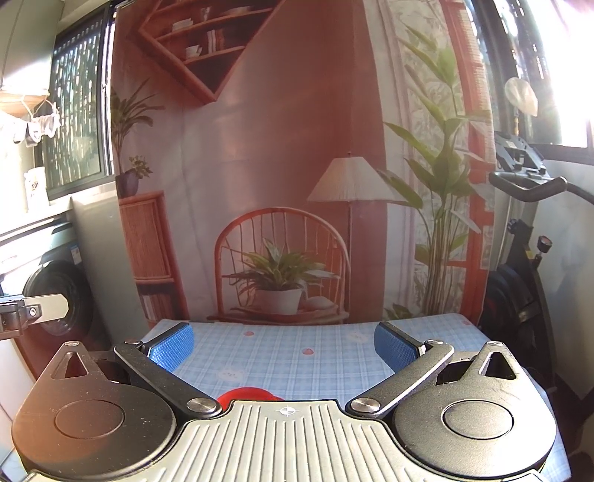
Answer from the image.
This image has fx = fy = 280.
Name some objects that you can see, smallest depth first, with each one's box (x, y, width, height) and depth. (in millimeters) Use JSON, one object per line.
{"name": "blue checkered tablecloth", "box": [173, 314, 398, 168], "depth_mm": 592}
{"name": "printed backdrop curtain", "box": [111, 0, 384, 323], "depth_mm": 676}

